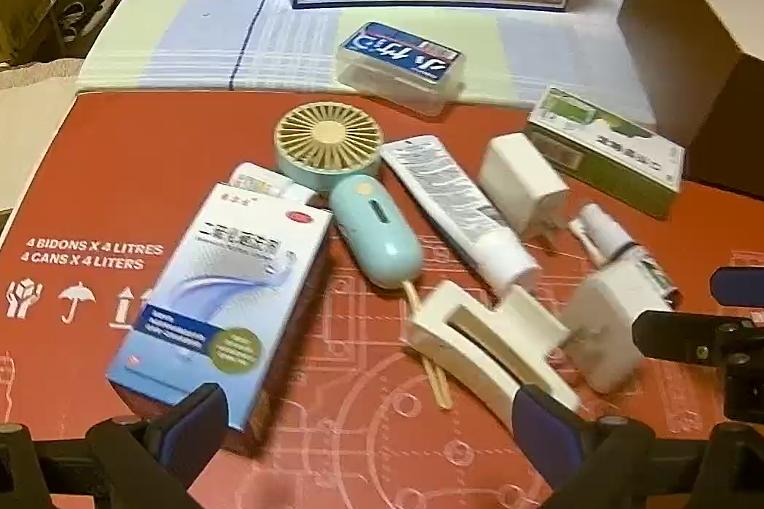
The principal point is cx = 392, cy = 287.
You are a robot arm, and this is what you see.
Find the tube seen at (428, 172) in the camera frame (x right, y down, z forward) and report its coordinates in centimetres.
(3.6, -5.5, 34.0)
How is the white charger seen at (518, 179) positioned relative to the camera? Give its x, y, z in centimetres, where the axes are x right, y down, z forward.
(8.4, -4.6, 30.2)
